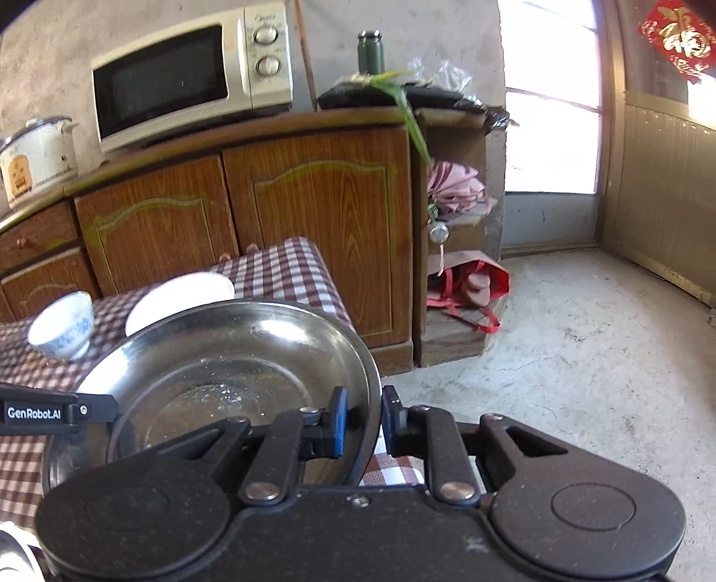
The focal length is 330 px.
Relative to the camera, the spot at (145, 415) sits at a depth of 6.6 in.
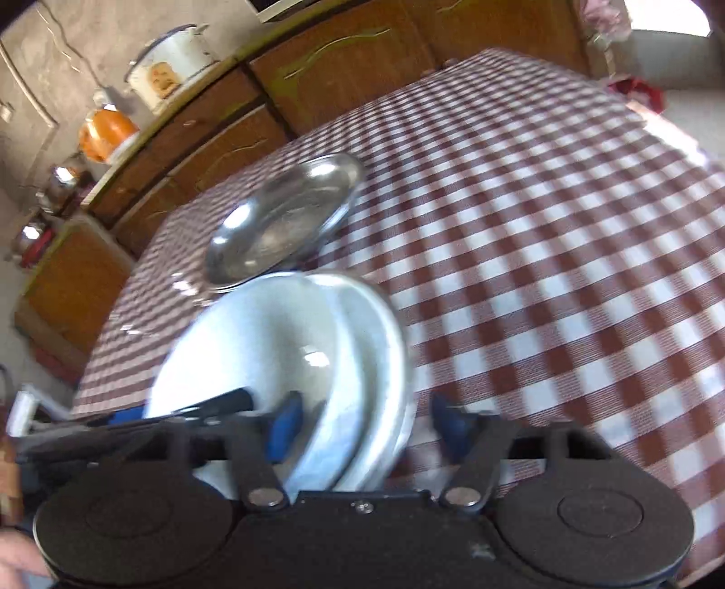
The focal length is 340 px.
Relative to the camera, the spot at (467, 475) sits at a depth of 2.6 in.
